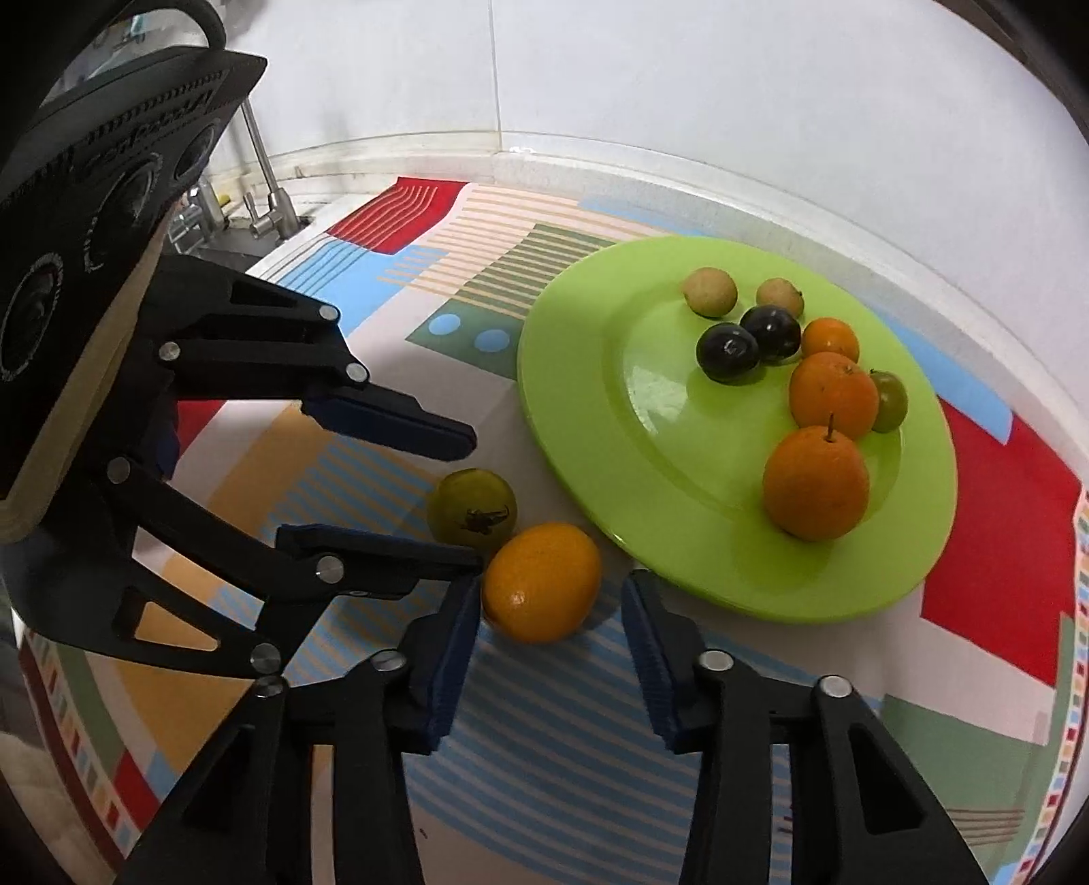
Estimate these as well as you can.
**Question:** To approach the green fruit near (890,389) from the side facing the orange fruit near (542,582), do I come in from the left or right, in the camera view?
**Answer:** Left.

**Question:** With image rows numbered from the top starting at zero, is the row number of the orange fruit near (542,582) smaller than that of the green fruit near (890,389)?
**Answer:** No.

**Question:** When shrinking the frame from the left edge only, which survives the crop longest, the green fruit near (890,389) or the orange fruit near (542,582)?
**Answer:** The green fruit.

